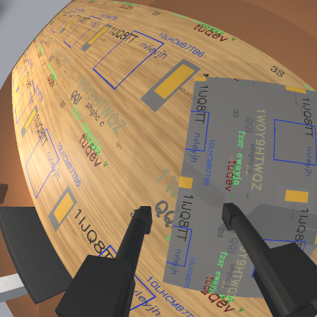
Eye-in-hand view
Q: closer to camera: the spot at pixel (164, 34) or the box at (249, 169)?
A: The box at (249, 169).
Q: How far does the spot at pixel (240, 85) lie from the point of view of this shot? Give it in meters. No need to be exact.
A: 0.16 m.
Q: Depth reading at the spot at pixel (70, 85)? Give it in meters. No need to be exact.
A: 0.34 m.
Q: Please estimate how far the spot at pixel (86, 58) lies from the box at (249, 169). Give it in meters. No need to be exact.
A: 0.42 m.
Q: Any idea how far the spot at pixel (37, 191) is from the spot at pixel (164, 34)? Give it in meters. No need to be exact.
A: 0.43 m.
